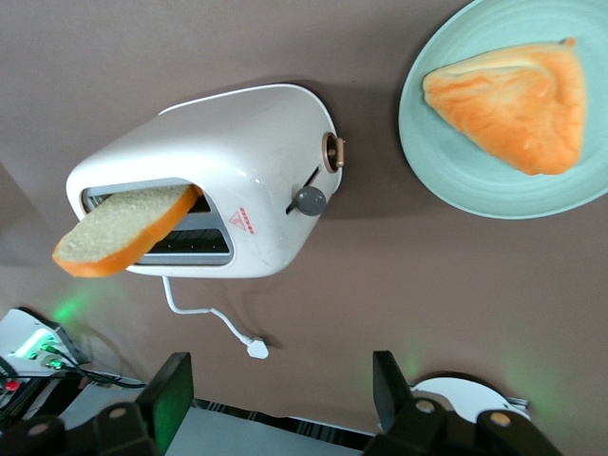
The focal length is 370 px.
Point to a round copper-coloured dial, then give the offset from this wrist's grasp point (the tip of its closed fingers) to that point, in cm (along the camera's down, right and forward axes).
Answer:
(333, 152), offset (-12.6, 3.4, 19.5)

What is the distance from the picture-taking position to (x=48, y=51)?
44.4 centimetres

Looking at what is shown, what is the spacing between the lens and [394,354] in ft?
1.84

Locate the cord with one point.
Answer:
(256,348)

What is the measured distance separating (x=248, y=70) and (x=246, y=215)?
0.19 m

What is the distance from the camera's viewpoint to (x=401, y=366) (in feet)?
1.88

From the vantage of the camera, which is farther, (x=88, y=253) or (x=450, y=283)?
(x=450, y=283)

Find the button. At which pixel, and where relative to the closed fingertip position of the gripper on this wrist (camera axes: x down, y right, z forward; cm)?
(309, 199), offset (-7.4, 1.0, 11.4)

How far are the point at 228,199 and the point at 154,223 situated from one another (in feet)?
0.19

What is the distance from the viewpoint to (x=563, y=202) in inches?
12.98

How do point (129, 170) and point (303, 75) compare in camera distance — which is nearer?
point (129, 170)

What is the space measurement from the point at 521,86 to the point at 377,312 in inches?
13.48

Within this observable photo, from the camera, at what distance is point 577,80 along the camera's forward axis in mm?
269

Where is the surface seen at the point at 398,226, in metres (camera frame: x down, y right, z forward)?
(-0.003, 0.105, 0.426)

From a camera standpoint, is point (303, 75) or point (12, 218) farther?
point (12, 218)

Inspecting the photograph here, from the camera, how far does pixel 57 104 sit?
1.611 feet

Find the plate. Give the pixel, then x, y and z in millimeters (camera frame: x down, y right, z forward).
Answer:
(456,171), at (-56, 145, 358)

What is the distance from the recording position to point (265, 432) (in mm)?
831

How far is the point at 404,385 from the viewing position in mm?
112

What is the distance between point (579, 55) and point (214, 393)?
893 millimetres

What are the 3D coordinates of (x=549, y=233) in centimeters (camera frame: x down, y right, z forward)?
(0.5, 24.7, 37.1)
